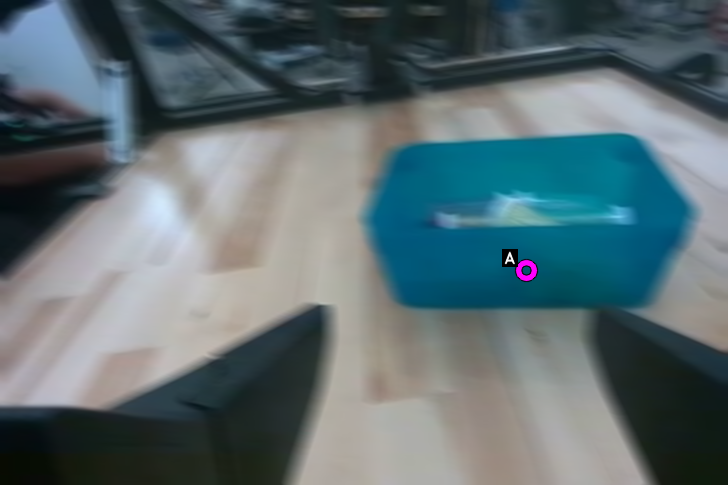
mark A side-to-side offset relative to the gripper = right: 5.3 cm
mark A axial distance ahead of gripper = 14.1 cm
